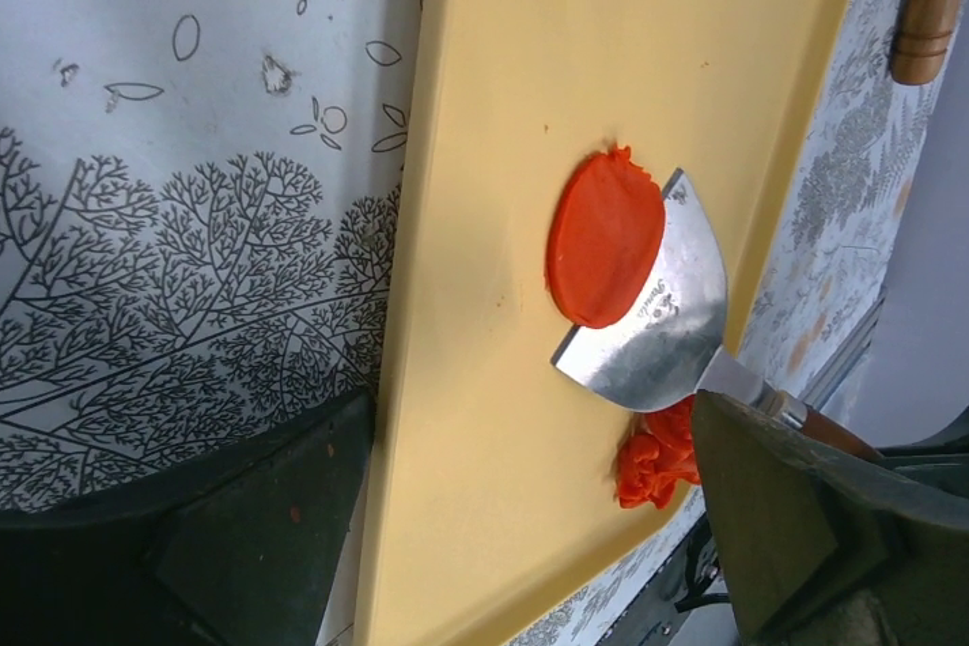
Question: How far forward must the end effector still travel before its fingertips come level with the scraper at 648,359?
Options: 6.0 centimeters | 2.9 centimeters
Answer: 6.0 centimeters

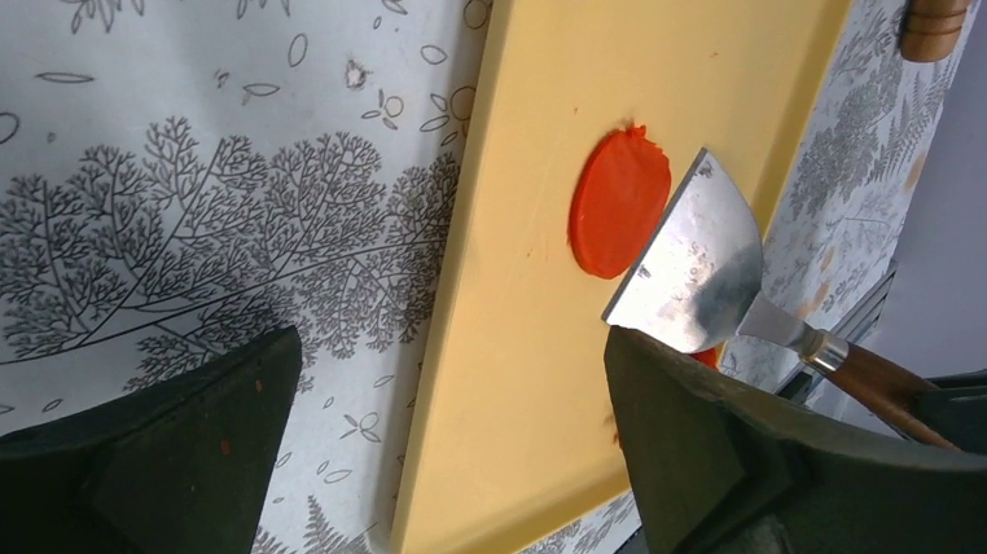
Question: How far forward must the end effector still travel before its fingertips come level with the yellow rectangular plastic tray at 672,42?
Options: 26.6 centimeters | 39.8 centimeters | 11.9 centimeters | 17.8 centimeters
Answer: 11.9 centimeters

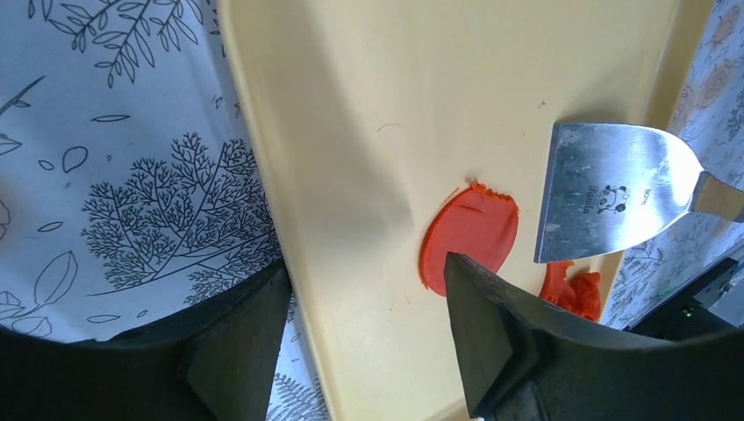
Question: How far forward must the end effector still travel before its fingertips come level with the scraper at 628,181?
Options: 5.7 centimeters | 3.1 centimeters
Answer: 5.7 centimeters

